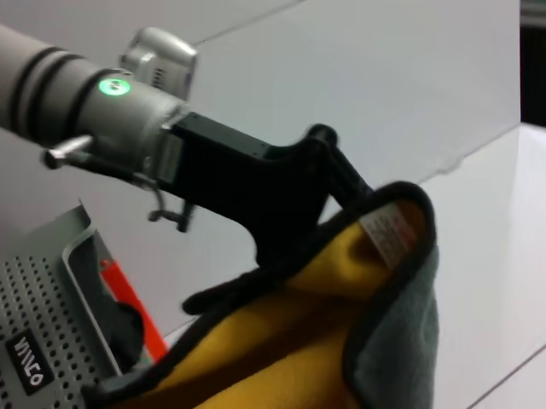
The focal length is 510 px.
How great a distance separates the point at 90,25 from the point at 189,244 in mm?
316

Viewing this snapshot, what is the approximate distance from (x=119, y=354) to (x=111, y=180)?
0.276 metres

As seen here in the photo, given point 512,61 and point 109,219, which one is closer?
point 109,219

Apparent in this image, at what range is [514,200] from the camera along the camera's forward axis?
85.2 cm

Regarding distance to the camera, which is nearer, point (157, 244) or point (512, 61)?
point (157, 244)

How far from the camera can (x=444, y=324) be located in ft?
2.204

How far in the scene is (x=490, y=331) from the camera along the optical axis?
2.123 ft

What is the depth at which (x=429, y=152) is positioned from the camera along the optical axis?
38.59 inches

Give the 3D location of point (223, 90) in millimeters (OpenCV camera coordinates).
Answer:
(-74, -155, 694)

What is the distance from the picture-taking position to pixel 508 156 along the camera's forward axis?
3.184ft

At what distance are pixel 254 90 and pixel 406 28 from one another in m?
0.292

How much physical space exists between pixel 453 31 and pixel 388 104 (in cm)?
17.3

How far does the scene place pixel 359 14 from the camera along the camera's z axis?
77.3 centimetres

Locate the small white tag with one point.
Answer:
(386, 234)

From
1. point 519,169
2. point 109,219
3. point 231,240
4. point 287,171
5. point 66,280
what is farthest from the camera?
point 519,169

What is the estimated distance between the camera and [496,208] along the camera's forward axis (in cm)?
84.7

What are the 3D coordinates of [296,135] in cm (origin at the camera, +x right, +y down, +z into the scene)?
(2.7, -10.9, 78.5)

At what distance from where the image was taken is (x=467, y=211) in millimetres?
860
